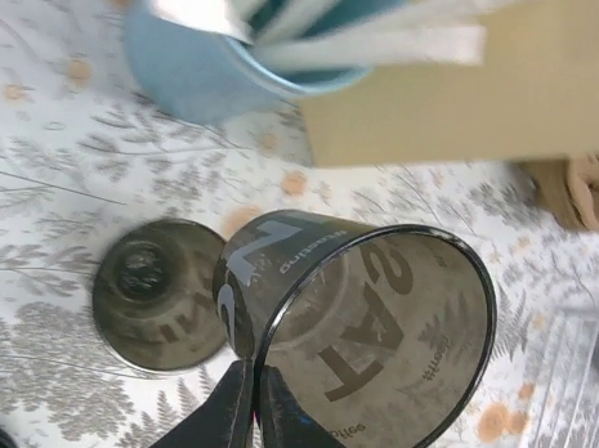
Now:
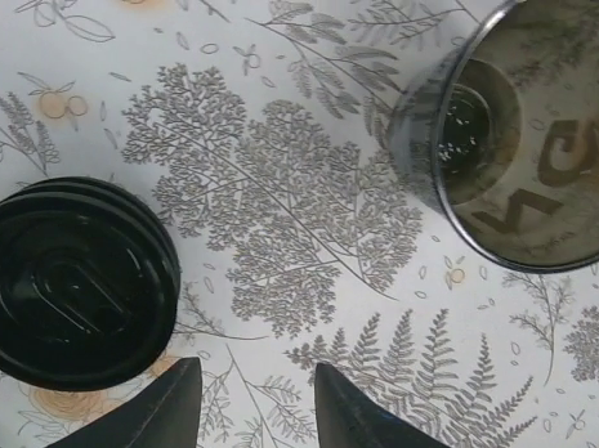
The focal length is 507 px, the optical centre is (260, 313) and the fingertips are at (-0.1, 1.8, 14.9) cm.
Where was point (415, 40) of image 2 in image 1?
[91, 232]
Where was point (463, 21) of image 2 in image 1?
[114, 208]
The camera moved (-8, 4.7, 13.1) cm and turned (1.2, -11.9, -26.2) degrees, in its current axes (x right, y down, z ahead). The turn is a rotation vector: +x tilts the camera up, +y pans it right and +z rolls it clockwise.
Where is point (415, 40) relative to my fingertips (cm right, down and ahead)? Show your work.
Match in image 1: (91, 232)
Lens distortion: small
Corrected for the turn = (91, 232) rotated by (-1.2, 11.9, 26.2) degrees = (247, 205)
Disparity in x = 247 - 415 = -168 px
Pixels from centre = 247 - 260 = -13 px
Depth = (focal length * move right - pixels from centre * move ahead) / disparity = (507 * (-8) - (-13) * 13.1) / (-168) = (-4056 - (-170.3)) / (-168) = -3885.7 / (-168) = 23.1 cm
Right of the camera ~ 7.2 cm
Down from the camera ~ -12.6 cm
From the fingertips = (right, down, depth) - fingertips = (7.2, -12.6, 23.1) - (-0.1, 1.8, 14.9) = (7.3, -14.4, 8.2) cm
Is that point where the fingertips would close? no
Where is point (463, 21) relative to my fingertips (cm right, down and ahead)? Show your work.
Match in image 1: (114, 208)
Lens distortion: small
Corrected for the turn = (114, 208) rotated by (-1.2, 11.9, 26.2) degrees = (276, 193)
Disparity in x = 276 - 463 = -187 px
Pixels from centre = 276 - 260 = 16 px
Depth = (focal length * move right - pixels from centre * move ahead) / disparity = (507 * (-8) - 16 * 13.1) / (-187) = (-4056 - 209.6) / (-187) = -4265.6 / (-187) = 22.8 cm
Right of the camera ~ 9.2 cm
Down from the camera ~ -13.4 cm
From the fingertips = (right, down, depth) - fingertips = (9.2, -13.4, 22.8) - (-0.1, 1.8, 14.9) = (9.3, -15.2, 7.9) cm
Is that point where the fingertips would close? no
